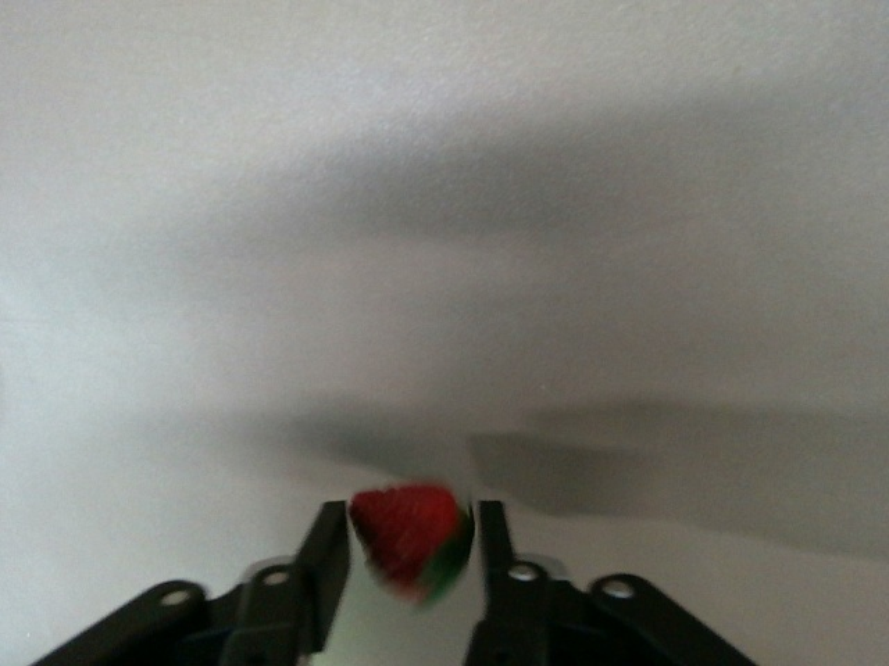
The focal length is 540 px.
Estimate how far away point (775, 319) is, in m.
0.130
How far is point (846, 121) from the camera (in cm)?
10.8
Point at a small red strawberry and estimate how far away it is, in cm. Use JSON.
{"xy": [414, 530], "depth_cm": 14.5}
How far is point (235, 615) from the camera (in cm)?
10.9
